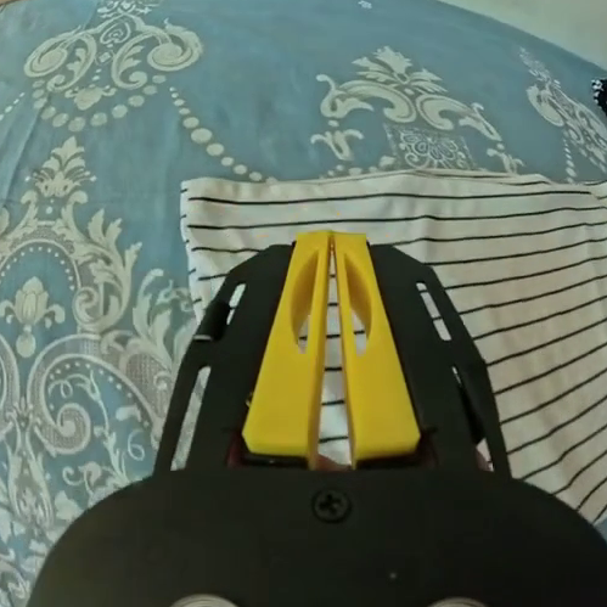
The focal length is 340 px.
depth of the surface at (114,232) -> about 31.1 centimeters
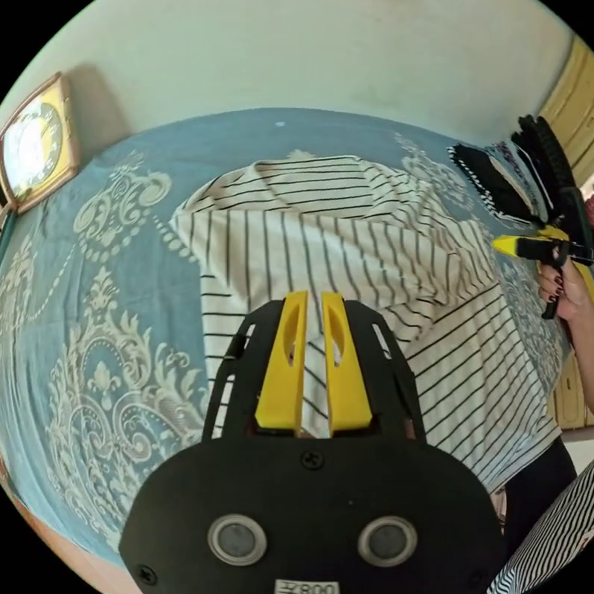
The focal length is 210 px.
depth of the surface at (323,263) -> about 33.2 centimeters
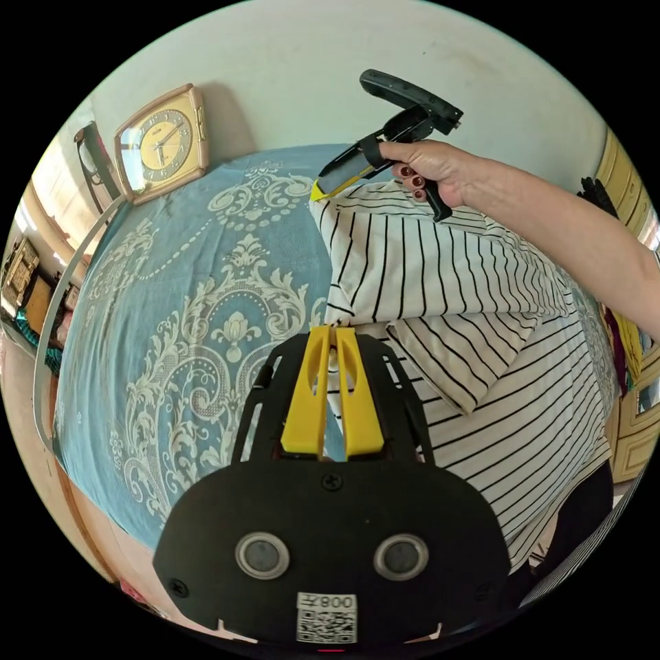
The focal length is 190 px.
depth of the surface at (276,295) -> about 28.3 centimeters
